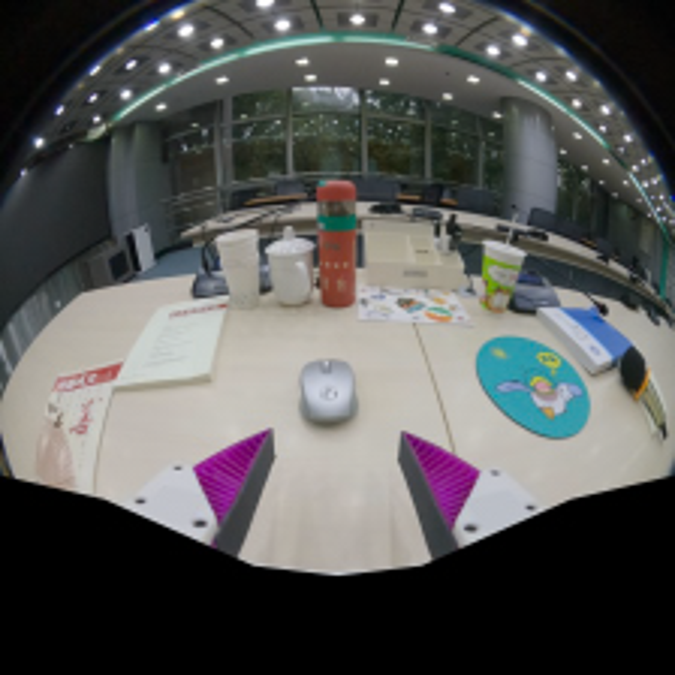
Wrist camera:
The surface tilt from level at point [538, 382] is 1°.
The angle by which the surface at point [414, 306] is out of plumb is 89°.
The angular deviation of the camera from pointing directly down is 56°.
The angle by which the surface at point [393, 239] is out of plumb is 55°.
